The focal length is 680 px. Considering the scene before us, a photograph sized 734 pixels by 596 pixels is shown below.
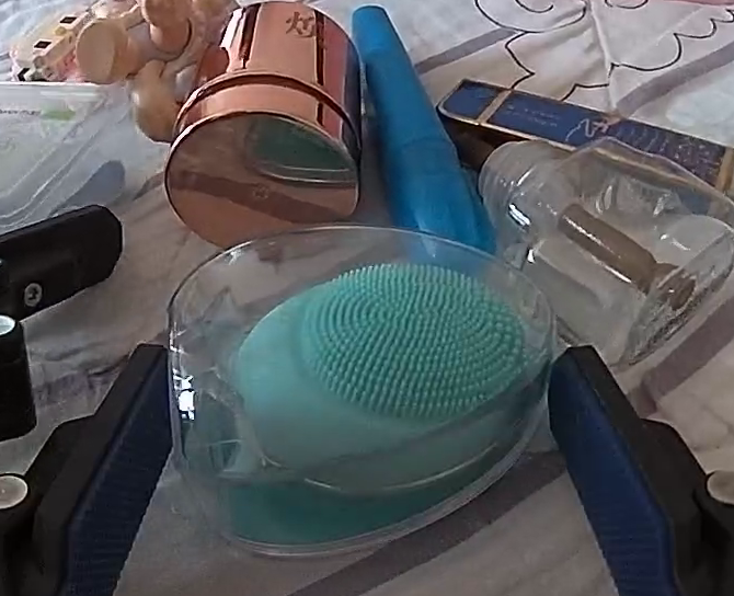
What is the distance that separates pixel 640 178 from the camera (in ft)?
0.475

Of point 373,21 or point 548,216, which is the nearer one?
point 548,216

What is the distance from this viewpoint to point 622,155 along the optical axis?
149mm

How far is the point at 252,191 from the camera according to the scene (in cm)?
14.9

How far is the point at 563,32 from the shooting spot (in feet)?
0.678

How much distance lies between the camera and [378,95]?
16.3 centimetres

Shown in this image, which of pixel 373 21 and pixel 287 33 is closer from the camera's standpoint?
pixel 287 33

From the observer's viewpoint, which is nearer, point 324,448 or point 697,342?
point 324,448

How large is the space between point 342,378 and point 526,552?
0.044 metres

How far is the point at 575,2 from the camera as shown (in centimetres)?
22.0

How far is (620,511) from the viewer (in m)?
0.085

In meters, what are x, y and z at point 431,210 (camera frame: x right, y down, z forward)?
(0.013, -0.018, 0.140)

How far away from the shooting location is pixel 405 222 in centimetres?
14.4

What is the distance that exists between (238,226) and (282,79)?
0.119ft

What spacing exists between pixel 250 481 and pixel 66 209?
0.279 ft

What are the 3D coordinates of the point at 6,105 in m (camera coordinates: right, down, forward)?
(-0.101, -0.050, 0.164)

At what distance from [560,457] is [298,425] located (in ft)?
0.159

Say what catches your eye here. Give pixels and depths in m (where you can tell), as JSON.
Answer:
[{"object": "teal silicone brush", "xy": [375, 369], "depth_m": 0.110}, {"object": "copper-coloured tin", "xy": [265, 139], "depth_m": 0.140}, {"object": "flat dark blue packet", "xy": [594, 128], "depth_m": 0.156}, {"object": "blue tube", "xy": [419, 128], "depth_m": 0.153}, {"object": "clear glass bottle", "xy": [616, 238]}]
